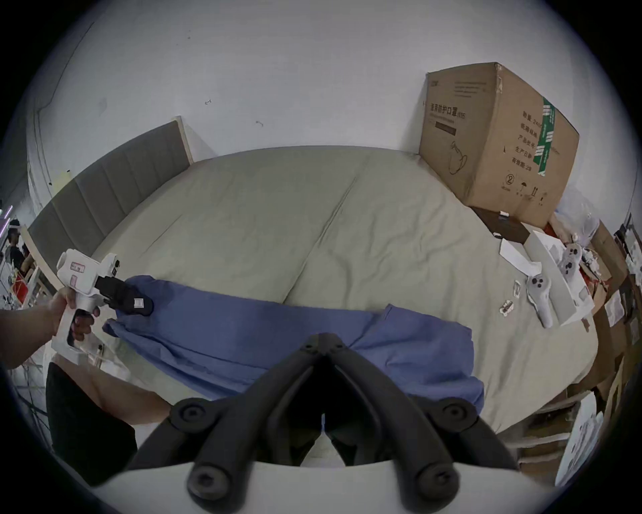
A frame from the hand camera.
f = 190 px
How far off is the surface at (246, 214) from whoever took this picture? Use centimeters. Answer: 46.5 centimeters.
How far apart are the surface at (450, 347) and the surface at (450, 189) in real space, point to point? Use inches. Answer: 24.2 inches.
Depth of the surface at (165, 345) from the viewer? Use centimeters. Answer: 21.6 centimeters.
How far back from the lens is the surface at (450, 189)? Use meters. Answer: 0.577 meters.
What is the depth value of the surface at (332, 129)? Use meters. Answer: 0.906 meters.
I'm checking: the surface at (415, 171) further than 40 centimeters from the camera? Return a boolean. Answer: True
